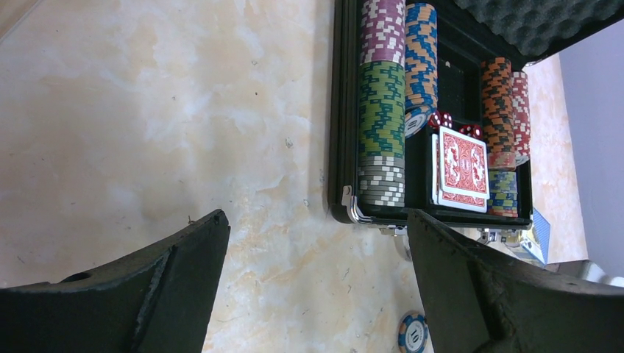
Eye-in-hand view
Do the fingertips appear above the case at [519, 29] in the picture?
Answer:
no
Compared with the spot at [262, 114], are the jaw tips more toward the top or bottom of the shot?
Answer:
bottom
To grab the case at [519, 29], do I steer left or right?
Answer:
right
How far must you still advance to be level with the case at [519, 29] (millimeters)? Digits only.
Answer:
284
